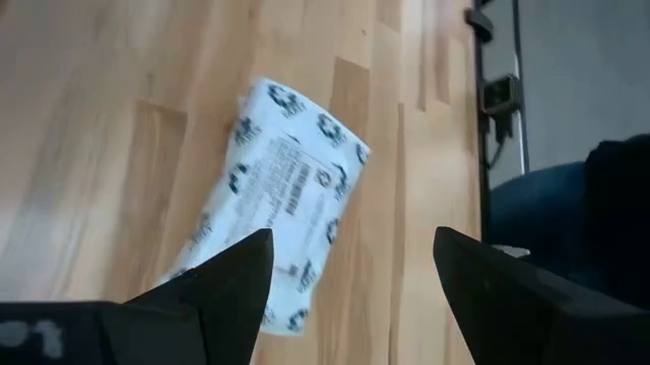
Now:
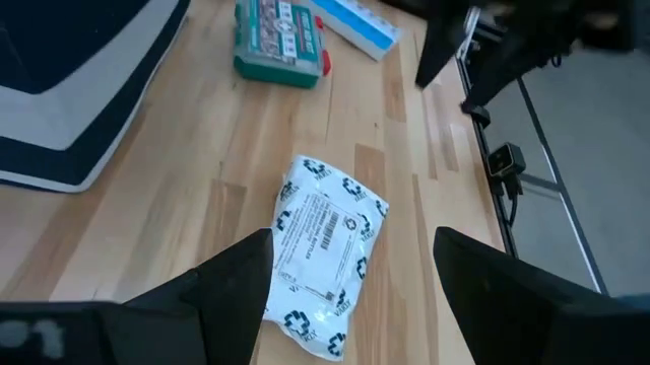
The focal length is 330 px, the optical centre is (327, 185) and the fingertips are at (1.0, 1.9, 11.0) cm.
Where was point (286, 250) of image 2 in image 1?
[242, 221]
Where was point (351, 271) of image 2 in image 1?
[320, 237]
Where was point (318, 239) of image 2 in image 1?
[283, 202]
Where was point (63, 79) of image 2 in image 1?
out of view
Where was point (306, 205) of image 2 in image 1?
[268, 154]
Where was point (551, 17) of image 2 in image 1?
out of view
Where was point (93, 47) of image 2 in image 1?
out of view
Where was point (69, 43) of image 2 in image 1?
out of view
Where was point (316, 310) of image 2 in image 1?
[277, 290]
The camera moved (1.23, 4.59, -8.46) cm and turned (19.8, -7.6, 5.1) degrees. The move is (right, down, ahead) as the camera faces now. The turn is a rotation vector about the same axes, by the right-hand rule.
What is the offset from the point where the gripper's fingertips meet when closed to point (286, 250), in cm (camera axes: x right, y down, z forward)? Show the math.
In image 1: (242, 221)
Lens distortion: small
With the camera's turn undone = (242, 221) rotated by (-19.8, 7.6, -5.1) degrees = (290, 350)
Parallax in y = 350 - 250 = 100 px
Pixels from centre = 350 - 185 = 165 px
Depth = (focal length * move down - pixels from centre * move ahead) / parallax = (330 * 4.59 - 165 * (-8.46)) / 100 = (1514.7 - (-1395.9)) / 100 = 2910.6 / 100 = 29.1 cm
Right of the camera = (x - centre x) * depth / focal length = (286 - 327) * 29.1 / 330 = -3.6 cm
Down from the camera = (y - centre y) * depth / focal length = (250 - 185) * 29.1 / 330 = 5.7 cm
From the fingertips = (right, down, depth) - fingertips = (-3.6, 5.7, 29.1) - (1.0, 1.9, 11.0) = (-4.6, 3.8, 18.1) cm
Between the fingers? no
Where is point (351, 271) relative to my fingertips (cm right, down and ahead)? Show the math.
In image 1: (320, 237)
Lens distortion: small
With the camera's turn undone = (320, 237) rotated by (-19.8, 7.6, -5.1) degrees = (377, 365)
Parallax in y = 365 - 271 = 94 px
Pixels from centre = 365 - 185 = 180 px
Depth = (focal length * move down - pixels from centre * move ahead) / parallax = (330 * 4.59 - 180 * (-8.46)) / 94 = (1514.7 - (-1522.8)) / 94 = 3037.5 / 94 = 32.3 cm
Right of the camera = (x - centre x) * depth / focal length = (351 - 327) * 32.3 / 330 = 2.3 cm
Down from the camera = (y - centre y) * depth / focal length = (271 - 185) * 32.3 / 330 = 8.4 cm
From the fingertips = (right, down, depth) - fingertips = (2.3, 8.4, 32.3) - (1.0, 1.9, 11.0) = (1.3, 6.5, 21.3) cm
Between the fingers? no
